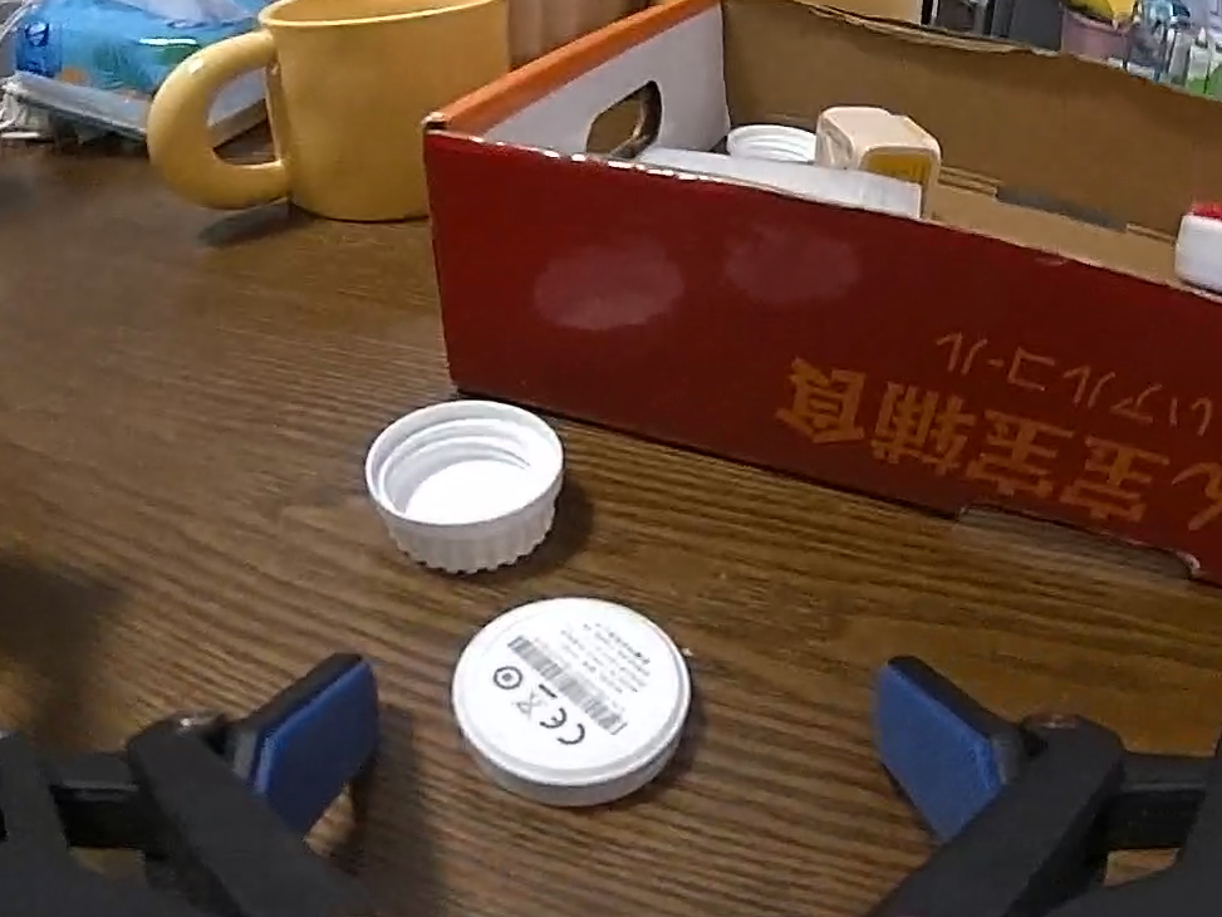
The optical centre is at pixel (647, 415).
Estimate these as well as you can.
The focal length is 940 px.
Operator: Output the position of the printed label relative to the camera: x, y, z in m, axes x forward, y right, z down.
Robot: [0.152, -0.009, 0.040]
